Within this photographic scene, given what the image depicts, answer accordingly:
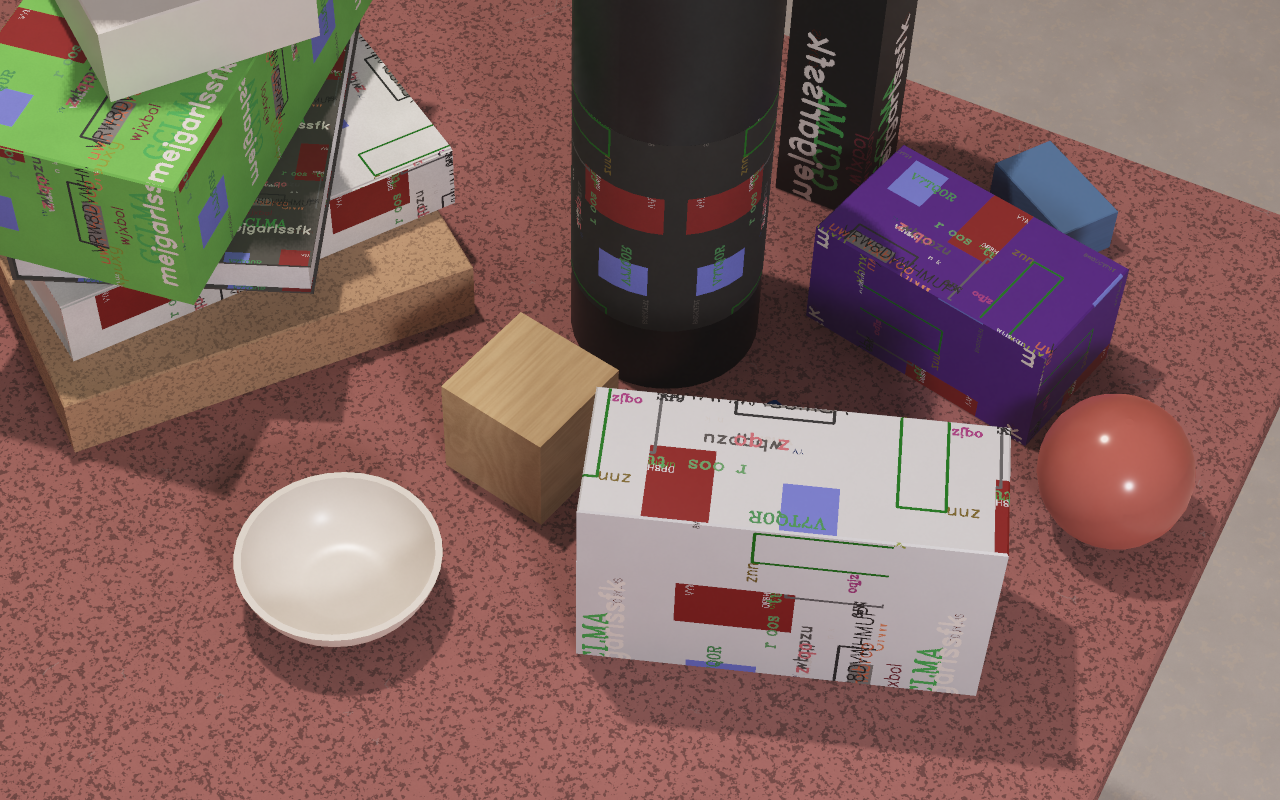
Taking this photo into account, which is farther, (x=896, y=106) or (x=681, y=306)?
(x=896, y=106)

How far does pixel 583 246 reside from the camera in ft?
3.54

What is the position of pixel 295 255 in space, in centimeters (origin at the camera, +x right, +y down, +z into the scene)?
(-14.8, -6.2, 105.1)

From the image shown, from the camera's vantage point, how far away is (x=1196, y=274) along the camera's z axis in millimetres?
1174

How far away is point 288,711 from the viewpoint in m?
1.00

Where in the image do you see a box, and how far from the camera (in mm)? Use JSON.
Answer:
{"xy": [964, 292], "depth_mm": 1079}

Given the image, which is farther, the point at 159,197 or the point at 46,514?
the point at 46,514

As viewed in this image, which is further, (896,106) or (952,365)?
(896,106)

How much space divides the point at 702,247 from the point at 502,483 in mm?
135

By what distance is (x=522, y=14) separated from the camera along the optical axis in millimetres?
1282

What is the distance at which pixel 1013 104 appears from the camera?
2.34 metres

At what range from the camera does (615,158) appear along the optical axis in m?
1.02

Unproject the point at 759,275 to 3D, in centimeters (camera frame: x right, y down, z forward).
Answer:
(5.4, -5.6, 110.5)

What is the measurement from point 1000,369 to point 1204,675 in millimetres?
920

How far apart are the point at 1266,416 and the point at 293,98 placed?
46.4cm

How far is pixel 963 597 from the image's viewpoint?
96.5 cm

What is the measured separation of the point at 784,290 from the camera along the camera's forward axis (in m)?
1.16

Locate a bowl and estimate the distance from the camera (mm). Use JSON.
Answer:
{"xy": [338, 558], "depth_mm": 1050}

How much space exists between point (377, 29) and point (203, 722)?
42.5cm
